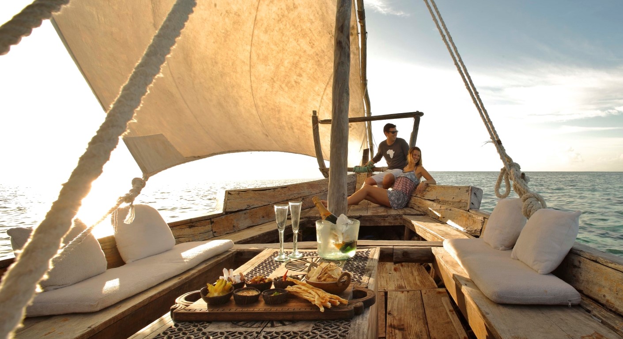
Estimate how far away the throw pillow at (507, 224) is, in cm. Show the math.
Opposite edges: (519, 198), (493, 248)
Physical size ≈ 35.7 cm
Size in pixels = √((519 − 493)² + (248 − 198)²) = 56 px
Focal length ≈ 360 px
Distance = focal length × physical size / size in pixels = 360 × 35.7 / 56 = 229.5 cm
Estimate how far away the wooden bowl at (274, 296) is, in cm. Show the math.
Opposite edges: (261, 296), (289, 296)
Physical size ≈ 8.8 cm
Size in pixels = 289 − 261 = 28 px
Distance = focal length × physical size / size in pixels = 360 × 8.8 / 28 = 113.1 cm
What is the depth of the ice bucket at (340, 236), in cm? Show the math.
Opposite edges: (316, 238), (357, 238)
Physical size ≈ 20.7 cm
Size in pixels = 357 − 316 = 41 px
Distance = focal length × physical size / size in pixels = 360 × 20.7 / 41 = 181.8 cm
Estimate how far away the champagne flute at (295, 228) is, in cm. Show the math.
Opposite edges: (295, 202), (295, 259)
Physical size ≈ 29.8 cm
Size in pixels = 259 − 202 = 57 px
Distance = focal length × physical size / size in pixels = 360 × 29.8 / 57 = 188.2 cm
